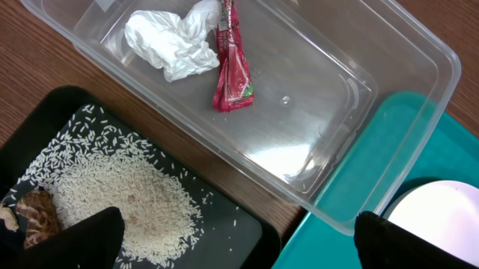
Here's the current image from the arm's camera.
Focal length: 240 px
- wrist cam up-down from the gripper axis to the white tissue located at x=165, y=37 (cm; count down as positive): -5.5
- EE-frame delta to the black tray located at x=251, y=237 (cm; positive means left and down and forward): [-1.3, +15.7, +12.8]
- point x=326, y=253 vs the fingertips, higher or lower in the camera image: lower
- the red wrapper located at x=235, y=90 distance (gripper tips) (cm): 17.1
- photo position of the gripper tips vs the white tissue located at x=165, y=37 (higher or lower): lower
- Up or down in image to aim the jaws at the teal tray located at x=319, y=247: down
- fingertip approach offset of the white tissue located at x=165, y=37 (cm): 16.6
